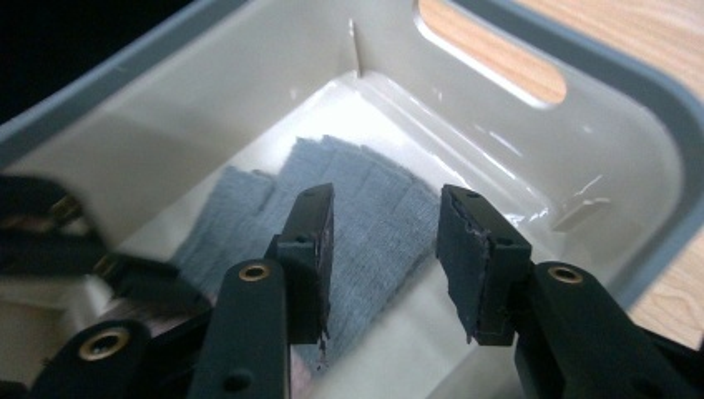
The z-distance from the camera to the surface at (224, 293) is 6 cm.
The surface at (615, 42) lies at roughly 23 cm from the camera.
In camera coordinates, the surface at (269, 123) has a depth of 23 cm.
